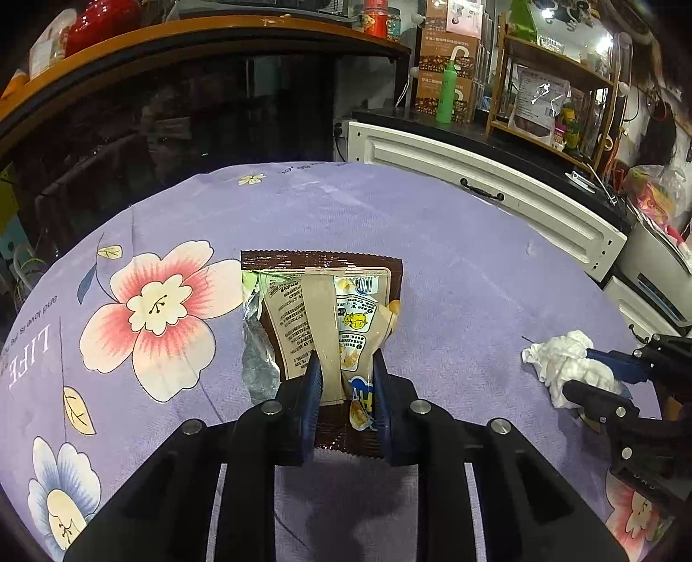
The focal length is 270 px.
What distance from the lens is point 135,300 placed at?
173 mm

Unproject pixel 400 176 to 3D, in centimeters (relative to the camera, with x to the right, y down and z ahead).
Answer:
(7.2, -15.5, 33.5)

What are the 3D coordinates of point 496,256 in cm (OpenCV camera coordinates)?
(14.5, -3.2, 22.8)

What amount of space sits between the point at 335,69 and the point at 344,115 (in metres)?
0.240

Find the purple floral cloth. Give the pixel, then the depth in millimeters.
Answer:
(454,268), 211 millimeters

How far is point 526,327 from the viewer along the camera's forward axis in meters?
0.171

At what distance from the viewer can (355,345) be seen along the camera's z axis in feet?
0.390

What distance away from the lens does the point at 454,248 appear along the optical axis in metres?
0.230

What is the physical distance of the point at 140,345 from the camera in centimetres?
14.5

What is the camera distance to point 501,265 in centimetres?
21.9

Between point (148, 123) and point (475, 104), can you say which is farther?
point (148, 123)

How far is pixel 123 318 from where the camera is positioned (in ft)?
0.520

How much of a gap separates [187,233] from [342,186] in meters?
0.186

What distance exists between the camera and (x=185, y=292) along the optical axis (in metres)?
0.182

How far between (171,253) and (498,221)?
0.359 m

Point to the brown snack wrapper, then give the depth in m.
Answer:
(329, 311), 0.127 m

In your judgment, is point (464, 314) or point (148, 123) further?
point (148, 123)

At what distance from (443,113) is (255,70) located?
1304 millimetres
